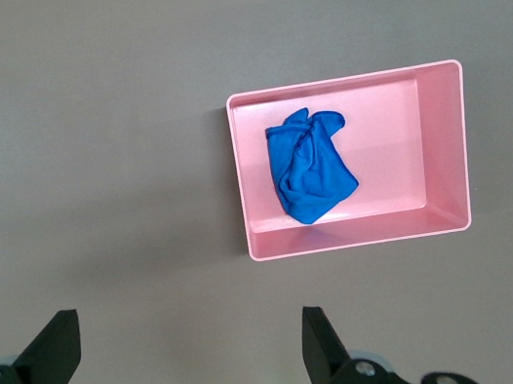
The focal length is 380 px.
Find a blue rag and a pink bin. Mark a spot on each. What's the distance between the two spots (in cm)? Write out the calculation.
Blue rag: at (312, 176), depth ~ 59.9 cm
Pink bin: at (401, 141), depth ~ 61.6 cm
Gap in the image plane ~ 16.1 cm
Depth gap = 61.6 - 59.9 = 1.7 cm
Straight-line distance = sqrt(gap in the image plane**2 + depth gap**2) = sqrt(16.1**2 + 1.7**2) = 16.2 cm
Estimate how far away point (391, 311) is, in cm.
66.3
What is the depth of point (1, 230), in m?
0.653
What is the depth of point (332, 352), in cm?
11.6
